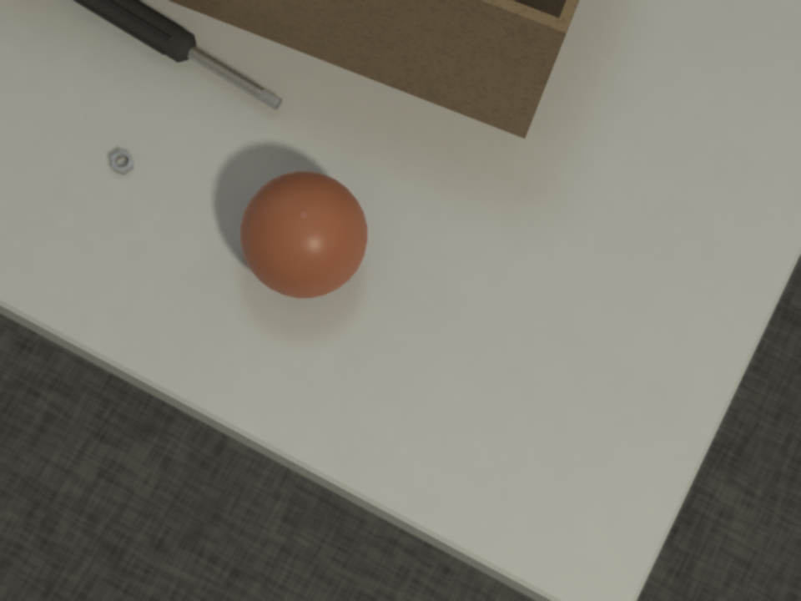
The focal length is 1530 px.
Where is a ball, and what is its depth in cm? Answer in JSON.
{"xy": [304, 234], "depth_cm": 65.2}
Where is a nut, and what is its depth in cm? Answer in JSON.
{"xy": [119, 156], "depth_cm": 71.1}
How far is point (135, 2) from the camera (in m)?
0.718
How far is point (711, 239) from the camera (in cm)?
72.2
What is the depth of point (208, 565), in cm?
155.0
